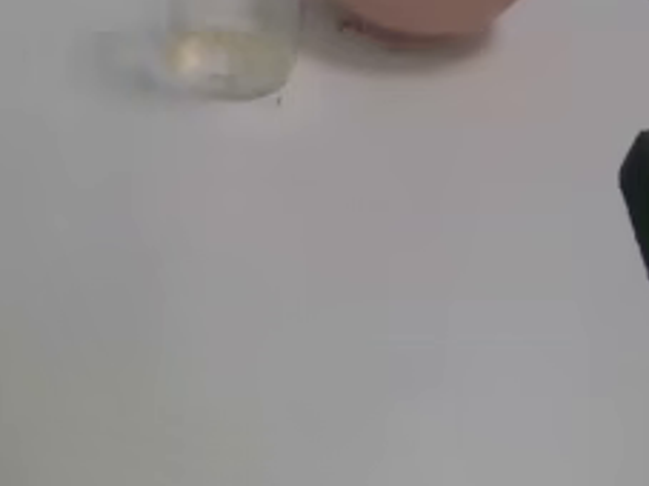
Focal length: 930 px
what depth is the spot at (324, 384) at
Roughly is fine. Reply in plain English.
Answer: Estimated at 14 inches.
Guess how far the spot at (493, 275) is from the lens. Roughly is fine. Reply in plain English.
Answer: The spot at (493, 275) sits about 16 inches away.
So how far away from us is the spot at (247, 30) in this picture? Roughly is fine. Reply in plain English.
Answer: Roughly 19 inches.
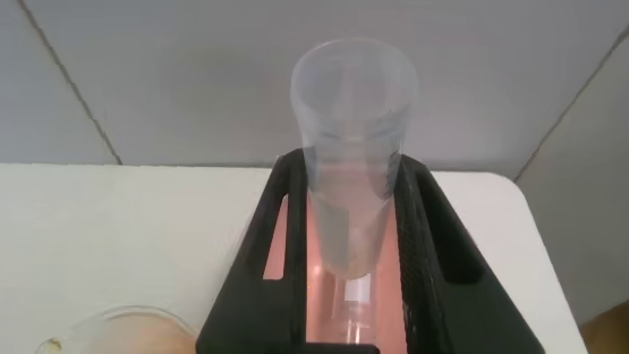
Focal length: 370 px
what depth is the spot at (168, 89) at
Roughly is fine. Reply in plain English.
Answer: Estimated at 11 inches.
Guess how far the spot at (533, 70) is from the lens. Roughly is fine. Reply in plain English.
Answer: The spot at (533, 70) sits about 11 inches away.
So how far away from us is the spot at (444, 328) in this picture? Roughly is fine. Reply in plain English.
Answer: Roughly 3 inches.
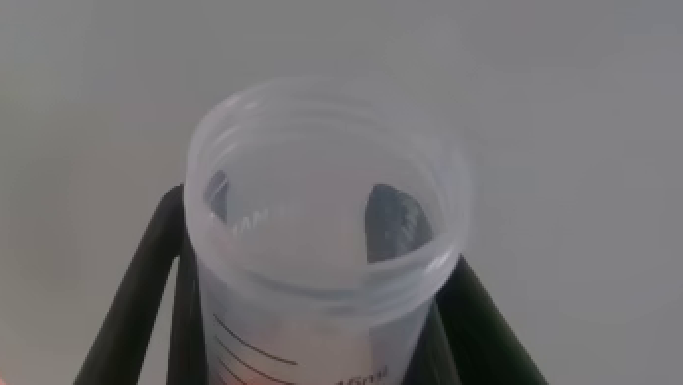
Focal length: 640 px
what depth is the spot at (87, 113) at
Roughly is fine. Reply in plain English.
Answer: Estimated at 10 inches.
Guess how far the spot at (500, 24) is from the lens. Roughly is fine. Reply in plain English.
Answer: The spot at (500, 24) sits about 10 inches away.
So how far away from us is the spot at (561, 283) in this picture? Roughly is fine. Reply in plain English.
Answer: Roughly 11 inches.
